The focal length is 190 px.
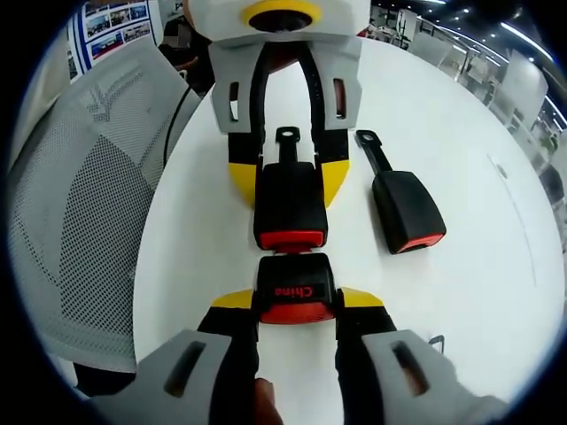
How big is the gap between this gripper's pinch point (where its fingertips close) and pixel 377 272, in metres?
0.070

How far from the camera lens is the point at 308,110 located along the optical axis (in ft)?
0.812

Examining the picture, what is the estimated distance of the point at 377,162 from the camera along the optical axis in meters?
0.181

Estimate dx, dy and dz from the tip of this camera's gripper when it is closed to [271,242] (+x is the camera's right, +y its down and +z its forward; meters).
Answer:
(-0.016, -0.041, 0.002)

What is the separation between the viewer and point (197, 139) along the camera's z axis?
0.224 m

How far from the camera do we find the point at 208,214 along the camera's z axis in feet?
0.536

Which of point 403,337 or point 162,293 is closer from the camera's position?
point 403,337

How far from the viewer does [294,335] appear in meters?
0.112

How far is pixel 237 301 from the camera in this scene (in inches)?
3.49

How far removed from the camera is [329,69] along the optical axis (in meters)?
0.082

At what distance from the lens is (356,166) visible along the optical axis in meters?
0.191

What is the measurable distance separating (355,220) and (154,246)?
7.50 inches

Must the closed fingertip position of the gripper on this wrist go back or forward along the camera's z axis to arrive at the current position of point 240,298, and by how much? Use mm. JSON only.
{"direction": "back", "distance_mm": 34}

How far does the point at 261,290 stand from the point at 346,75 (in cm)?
14.0

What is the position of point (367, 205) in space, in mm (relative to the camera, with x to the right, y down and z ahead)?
(74, -6, 166)

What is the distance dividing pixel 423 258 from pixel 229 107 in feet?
0.644

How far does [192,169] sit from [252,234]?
0.373 feet

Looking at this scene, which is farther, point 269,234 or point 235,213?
point 235,213

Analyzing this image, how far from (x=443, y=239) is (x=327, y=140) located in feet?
0.522

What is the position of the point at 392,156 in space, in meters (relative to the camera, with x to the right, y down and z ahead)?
(0.129, -0.070, 0.201)

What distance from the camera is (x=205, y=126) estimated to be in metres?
0.240

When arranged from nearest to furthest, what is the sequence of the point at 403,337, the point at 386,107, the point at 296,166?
the point at 403,337
the point at 296,166
the point at 386,107

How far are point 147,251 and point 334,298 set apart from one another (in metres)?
0.171

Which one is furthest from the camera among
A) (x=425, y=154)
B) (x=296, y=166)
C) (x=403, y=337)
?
(x=425, y=154)

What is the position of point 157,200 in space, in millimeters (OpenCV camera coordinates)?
(-148, -13, 173)

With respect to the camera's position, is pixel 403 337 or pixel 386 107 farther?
pixel 386 107

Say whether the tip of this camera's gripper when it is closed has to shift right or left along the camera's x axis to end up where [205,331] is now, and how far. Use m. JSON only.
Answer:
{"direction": "left", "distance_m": 0.040}
